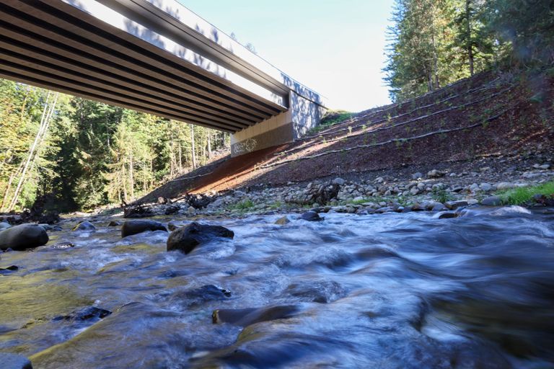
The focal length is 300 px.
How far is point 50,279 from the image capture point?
275cm

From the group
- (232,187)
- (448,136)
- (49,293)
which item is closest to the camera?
(49,293)

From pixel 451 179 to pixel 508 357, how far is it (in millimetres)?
7479

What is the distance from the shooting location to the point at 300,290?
211cm

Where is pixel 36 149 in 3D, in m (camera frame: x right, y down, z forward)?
(-17.12, -2.49, 21.67)

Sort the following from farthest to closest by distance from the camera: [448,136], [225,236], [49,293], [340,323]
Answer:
[448,136], [225,236], [49,293], [340,323]

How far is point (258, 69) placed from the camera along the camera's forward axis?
17.6m

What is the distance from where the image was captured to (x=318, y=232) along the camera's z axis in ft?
15.1

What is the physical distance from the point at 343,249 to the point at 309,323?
2.00m

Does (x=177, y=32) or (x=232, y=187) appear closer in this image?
(x=177, y=32)

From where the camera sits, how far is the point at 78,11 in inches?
378

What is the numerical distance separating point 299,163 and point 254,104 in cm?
710

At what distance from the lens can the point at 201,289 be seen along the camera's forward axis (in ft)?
6.98

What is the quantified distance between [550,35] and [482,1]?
8.10 meters

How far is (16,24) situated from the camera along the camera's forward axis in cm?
952

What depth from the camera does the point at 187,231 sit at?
3.81m

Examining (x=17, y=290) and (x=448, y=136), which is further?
(x=448, y=136)

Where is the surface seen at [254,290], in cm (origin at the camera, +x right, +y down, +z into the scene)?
(-17, 78, 226)

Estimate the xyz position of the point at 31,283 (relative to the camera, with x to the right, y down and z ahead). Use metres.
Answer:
(-2.12, 0.86, 2.63)

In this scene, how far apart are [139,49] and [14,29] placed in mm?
3839

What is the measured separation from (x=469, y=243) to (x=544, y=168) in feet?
17.2

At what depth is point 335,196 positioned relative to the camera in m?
8.50
